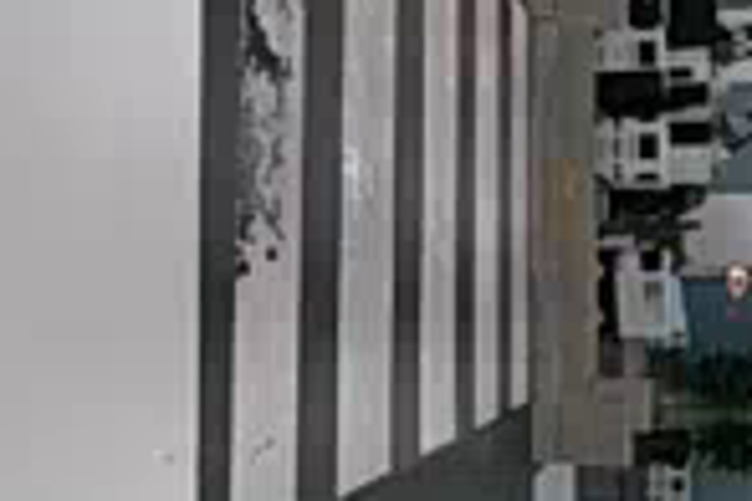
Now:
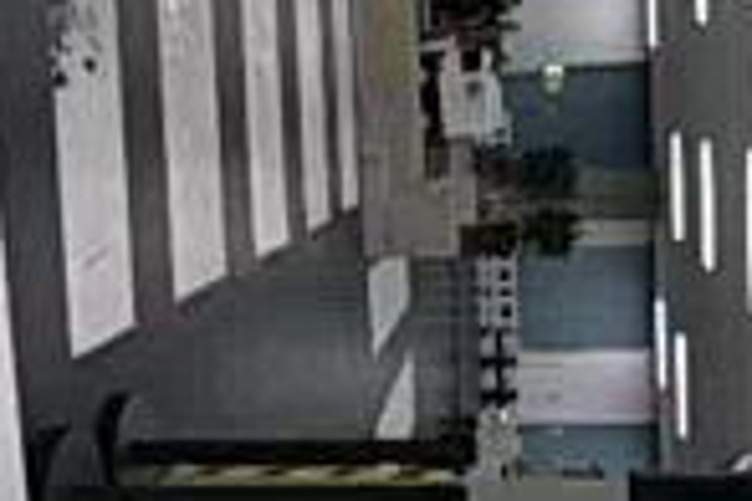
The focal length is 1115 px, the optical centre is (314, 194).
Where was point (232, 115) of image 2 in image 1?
[406, 307]
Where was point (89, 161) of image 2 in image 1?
[263, 349]
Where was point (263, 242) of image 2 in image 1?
[428, 440]
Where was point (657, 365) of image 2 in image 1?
out of view
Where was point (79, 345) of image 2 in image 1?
out of view
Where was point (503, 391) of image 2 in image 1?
out of view
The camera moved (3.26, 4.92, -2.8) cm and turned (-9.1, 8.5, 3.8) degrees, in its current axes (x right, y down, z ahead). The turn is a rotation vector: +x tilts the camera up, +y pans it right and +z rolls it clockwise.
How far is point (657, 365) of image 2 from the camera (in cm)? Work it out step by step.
Same point in image 1: out of view, so can't triangulate
Estimated depth ≈ 1438.6 cm
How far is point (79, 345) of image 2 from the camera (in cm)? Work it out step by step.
Same point in image 1: out of view, so can't triangulate
Estimated depth ≈ 258.5 cm
